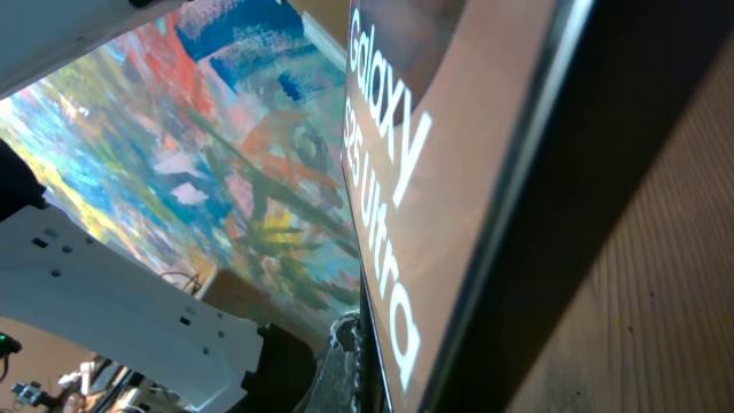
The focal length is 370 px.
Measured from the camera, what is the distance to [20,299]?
220mm

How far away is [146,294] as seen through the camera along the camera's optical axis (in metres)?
0.27

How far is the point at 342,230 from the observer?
1129mm

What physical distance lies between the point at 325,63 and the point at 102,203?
4.244 ft

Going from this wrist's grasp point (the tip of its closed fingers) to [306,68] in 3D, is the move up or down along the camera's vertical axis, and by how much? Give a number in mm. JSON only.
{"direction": "up", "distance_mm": 315}

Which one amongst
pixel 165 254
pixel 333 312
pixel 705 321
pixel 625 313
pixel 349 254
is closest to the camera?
pixel 705 321

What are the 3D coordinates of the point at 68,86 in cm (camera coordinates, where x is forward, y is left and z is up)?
(105.1, 84.3, 33.8)

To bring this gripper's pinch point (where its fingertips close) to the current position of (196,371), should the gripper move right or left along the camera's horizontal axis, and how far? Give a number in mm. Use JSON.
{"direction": "left", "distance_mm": 121}

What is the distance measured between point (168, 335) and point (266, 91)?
2.215 feet

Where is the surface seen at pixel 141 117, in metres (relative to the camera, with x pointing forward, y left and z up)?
(1.038, 0.624, 0.245)

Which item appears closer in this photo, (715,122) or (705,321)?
(705,321)

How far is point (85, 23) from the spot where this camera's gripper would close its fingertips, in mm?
176

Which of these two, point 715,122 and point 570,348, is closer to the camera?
point 570,348

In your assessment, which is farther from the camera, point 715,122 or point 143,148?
point 143,148

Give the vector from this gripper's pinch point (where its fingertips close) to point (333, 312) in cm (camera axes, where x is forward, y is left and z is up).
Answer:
(147.0, 12.7, -41.8)

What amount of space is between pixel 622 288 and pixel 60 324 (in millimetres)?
402

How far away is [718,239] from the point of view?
0.875 ft

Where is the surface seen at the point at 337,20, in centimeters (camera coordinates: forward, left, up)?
(67.3, 4.7, 33.5)

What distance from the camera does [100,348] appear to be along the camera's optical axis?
0.24 meters

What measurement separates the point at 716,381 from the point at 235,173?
106.8 cm

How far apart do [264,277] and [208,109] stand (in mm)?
800

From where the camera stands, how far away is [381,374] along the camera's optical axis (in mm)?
68

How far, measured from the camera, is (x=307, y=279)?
1.42 m

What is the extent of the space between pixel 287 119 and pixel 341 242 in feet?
1.49

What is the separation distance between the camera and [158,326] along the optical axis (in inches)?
10.28

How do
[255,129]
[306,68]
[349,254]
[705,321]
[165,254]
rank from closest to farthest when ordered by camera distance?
1. [705,321]
2. [306,68]
3. [255,129]
4. [349,254]
5. [165,254]

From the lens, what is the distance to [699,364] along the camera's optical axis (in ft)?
0.76
